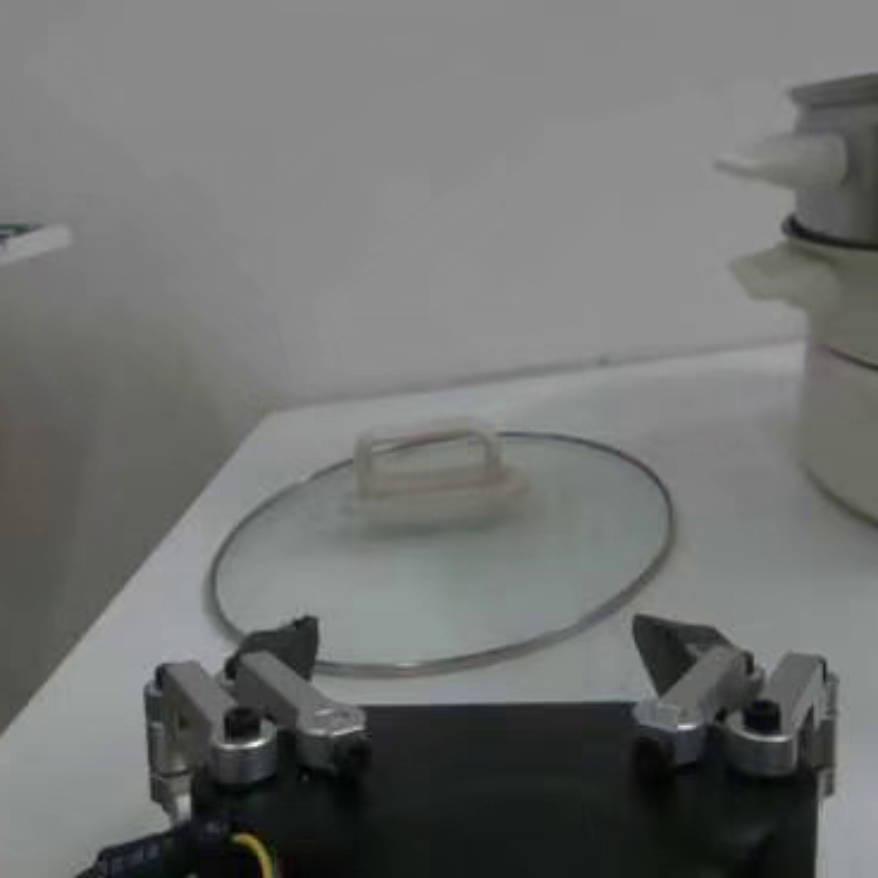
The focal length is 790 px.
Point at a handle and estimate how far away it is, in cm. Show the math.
Position in the image: (798, 163)
Edge pixels: (714, 162), (848, 162)
Size in the image = 848 - 714 = 134 px
True size ≈ 6.5 cm
Depth = focal length × true size / size in the image = 790 × 6.5 / 134 = 38.3 cm
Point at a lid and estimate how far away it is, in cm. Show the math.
Position in the image: (464, 545)
Edge pixels: (208, 581), (671, 515)
Size in the image = √((671 - 208)² + (581 - 515)²) = 468 px
True size ≈ 28.2 cm
Depth = focal length × true size / size in the image = 790 × 28.2 / 468 = 47.6 cm
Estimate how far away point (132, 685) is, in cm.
39.6
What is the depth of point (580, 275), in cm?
72.5
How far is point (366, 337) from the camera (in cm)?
76.7
